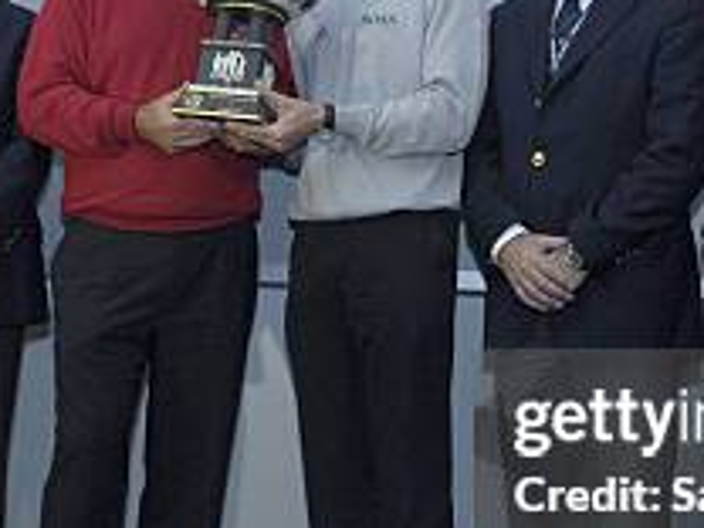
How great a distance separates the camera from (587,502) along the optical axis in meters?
2.80

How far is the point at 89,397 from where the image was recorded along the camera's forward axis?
2.86 meters

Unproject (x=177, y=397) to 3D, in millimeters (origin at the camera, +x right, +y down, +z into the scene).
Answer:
(-332, 253, 2906)

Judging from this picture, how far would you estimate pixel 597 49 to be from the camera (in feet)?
9.08

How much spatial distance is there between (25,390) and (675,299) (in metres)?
1.74

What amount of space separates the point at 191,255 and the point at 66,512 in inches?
21.0

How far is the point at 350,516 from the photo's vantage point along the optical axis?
2896 millimetres

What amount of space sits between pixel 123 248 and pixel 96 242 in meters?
0.06

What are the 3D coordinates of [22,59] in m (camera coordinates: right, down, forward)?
(-0.68, -0.42, 3.12)

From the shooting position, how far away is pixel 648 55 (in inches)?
108

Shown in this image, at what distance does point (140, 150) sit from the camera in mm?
2844

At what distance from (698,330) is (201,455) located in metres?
0.96

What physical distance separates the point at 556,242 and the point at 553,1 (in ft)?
1.61

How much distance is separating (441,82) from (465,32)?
12 cm

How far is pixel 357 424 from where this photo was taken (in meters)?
2.91

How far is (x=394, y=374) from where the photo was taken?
279cm

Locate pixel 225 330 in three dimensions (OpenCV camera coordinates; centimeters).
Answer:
(-24, 13, 291)

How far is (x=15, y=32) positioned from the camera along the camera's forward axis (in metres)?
3.13
